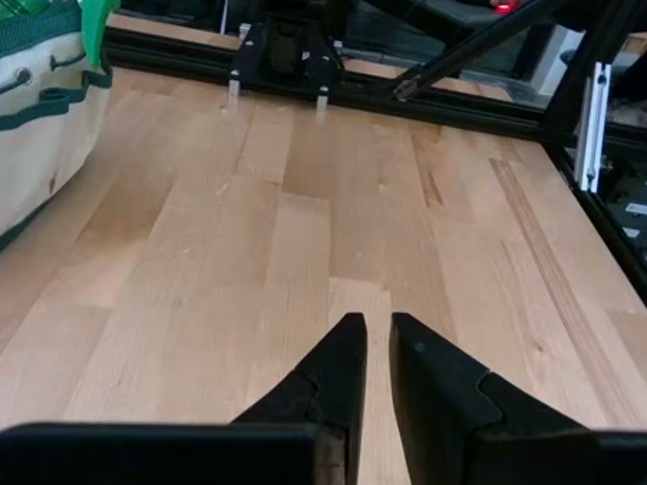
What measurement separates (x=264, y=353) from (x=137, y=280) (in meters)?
0.105

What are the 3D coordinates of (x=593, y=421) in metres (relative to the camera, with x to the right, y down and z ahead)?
(0.178, 0.118, 0.298)

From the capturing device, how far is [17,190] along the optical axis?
305 mm

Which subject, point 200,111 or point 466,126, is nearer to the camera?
point 200,111

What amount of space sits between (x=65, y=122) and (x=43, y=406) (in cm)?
18.9

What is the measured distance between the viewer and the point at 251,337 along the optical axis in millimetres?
303

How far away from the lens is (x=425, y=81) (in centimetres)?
58.2

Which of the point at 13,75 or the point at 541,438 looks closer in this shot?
the point at 541,438

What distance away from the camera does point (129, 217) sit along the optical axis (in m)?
0.369

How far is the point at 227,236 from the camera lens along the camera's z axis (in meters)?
0.372

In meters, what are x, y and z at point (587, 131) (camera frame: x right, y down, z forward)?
(0.314, -0.132, 0.545)

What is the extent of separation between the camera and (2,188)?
0.291 meters

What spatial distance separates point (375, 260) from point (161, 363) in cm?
18.3

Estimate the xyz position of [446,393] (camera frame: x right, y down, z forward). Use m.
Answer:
(0.018, 0.022, 0.066)

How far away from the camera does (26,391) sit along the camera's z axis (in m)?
0.251

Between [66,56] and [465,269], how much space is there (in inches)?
13.27

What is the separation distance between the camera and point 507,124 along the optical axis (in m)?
0.603

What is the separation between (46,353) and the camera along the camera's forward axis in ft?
0.884

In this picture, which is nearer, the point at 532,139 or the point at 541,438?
the point at 541,438

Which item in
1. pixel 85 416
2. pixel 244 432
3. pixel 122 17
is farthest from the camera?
pixel 122 17

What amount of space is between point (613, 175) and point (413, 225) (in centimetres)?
39.0

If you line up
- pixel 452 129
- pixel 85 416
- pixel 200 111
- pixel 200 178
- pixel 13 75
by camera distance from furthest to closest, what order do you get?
pixel 452 129
pixel 200 111
pixel 200 178
pixel 13 75
pixel 85 416

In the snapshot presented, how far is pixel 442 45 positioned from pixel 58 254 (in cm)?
78.4
